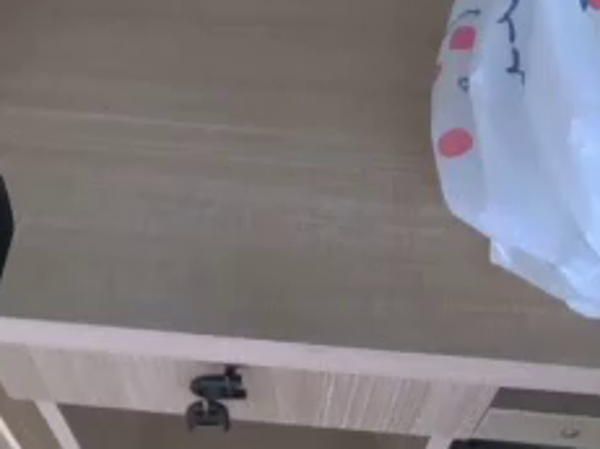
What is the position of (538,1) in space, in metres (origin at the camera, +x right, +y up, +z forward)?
(0.097, 0.091, 0.357)

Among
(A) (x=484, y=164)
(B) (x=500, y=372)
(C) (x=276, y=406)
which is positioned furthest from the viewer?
(C) (x=276, y=406)

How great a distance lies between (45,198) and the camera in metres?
0.45

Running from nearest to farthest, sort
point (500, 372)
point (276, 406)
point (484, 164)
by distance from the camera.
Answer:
point (484, 164) → point (500, 372) → point (276, 406)

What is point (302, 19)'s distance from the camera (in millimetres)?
541

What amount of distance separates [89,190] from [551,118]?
24.0 cm

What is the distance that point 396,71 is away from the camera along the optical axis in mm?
520

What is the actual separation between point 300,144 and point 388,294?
0.11 metres

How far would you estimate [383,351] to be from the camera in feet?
1.36

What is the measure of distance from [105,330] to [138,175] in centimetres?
9.4

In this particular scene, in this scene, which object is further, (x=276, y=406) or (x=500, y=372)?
(x=276, y=406)

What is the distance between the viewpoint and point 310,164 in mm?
475

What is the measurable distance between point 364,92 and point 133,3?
0.16 m

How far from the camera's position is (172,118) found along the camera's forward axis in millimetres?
488

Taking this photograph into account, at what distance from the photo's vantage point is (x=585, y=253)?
0.34 m

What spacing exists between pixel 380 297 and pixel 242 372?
8.6cm

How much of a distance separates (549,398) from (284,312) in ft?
0.59

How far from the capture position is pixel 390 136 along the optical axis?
1.608ft

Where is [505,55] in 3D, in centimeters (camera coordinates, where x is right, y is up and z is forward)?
(9.3, 7.7, 40.0)

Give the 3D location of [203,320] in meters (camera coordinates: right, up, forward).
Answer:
(-0.048, -0.047, 0.415)

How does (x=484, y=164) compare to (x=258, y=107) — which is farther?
(x=258, y=107)

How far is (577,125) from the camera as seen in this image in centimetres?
33.3

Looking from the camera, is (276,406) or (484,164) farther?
(276,406)
